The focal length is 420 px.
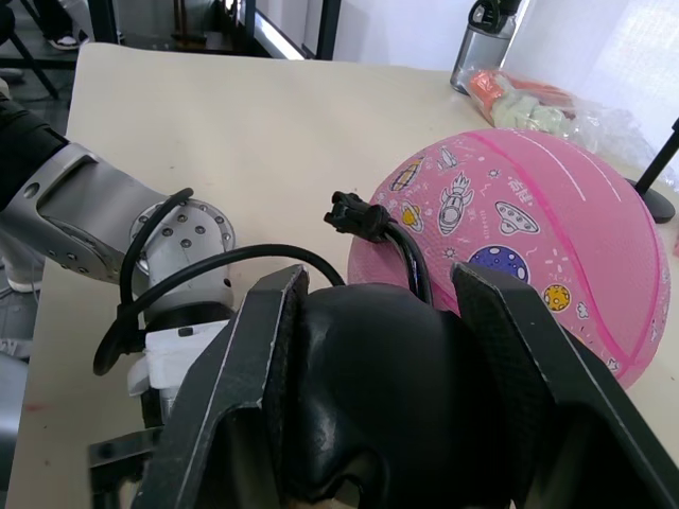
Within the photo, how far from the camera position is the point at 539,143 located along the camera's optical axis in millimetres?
212

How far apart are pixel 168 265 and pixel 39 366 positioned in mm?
113

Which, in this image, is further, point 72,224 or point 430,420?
point 72,224

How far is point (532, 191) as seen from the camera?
187mm

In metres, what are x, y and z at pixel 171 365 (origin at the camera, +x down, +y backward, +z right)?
(0.051, -0.182, -0.075)

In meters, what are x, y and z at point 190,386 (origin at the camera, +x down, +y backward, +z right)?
(0.020, -0.061, -0.022)

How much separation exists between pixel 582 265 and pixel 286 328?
0.510 ft

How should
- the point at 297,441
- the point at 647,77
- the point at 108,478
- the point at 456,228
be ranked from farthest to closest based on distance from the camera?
the point at 647,77 → the point at 456,228 → the point at 108,478 → the point at 297,441

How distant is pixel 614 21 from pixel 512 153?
2.591ft

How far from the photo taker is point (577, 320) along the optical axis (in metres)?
0.178

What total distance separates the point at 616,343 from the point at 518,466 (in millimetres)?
158

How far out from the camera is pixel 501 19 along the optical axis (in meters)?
0.728

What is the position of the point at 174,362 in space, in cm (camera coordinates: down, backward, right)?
(5.0, -18.3, -7.4)

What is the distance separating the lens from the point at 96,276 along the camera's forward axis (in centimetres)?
24.4

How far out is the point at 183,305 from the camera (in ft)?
0.683

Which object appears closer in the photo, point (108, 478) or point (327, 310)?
point (327, 310)

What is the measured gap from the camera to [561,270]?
17.7 cm

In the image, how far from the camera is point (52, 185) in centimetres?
21.5

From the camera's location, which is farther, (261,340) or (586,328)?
(586,328)

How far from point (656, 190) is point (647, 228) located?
0.528m

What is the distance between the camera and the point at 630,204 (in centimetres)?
19.8

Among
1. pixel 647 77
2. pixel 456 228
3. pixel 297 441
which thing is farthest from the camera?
pixel 647 77

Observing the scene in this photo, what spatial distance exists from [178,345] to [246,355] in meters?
0.141
